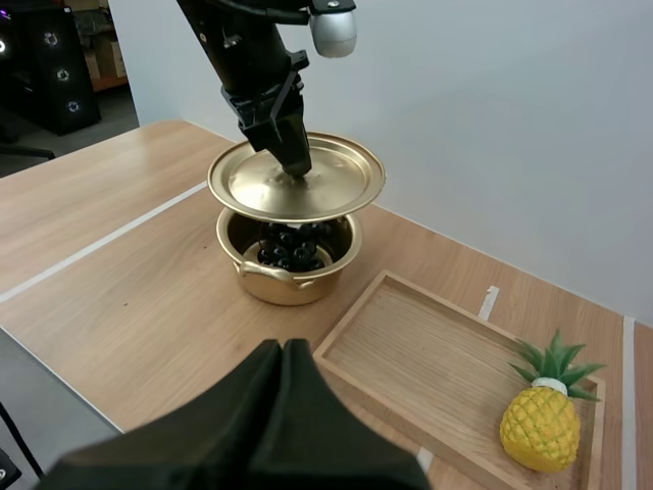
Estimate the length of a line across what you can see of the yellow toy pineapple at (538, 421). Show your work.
True span: about 11.7 cm
Edge pixels: (522, 464), (568, 346)
Span in pixels = sqrt((568 - 522)^2 + (464 - 346)^2) = 127 px
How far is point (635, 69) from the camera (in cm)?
37.7
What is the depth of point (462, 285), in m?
0.52
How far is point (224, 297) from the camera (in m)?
0.46
